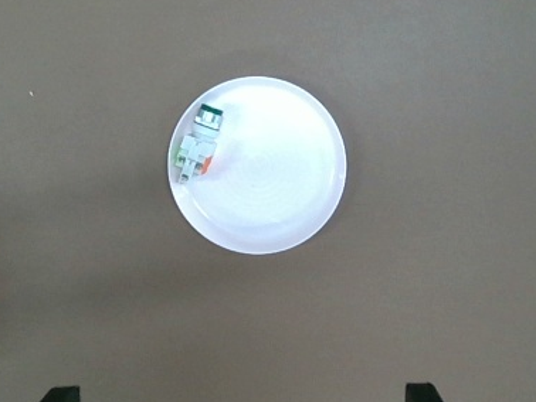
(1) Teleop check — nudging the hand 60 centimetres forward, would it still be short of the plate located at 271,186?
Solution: No.
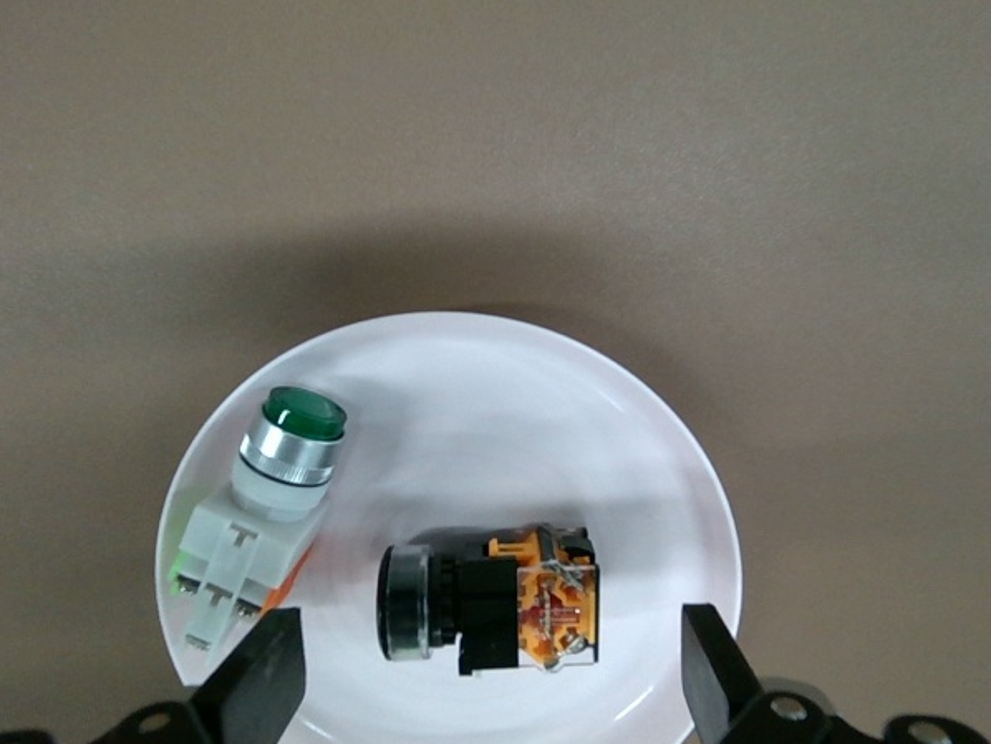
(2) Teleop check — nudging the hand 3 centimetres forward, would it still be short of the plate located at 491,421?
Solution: Yes.
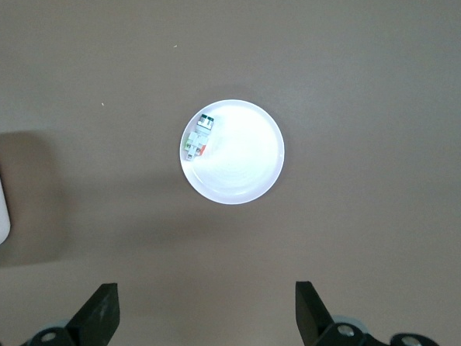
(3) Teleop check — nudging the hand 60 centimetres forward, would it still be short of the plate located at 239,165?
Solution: No.
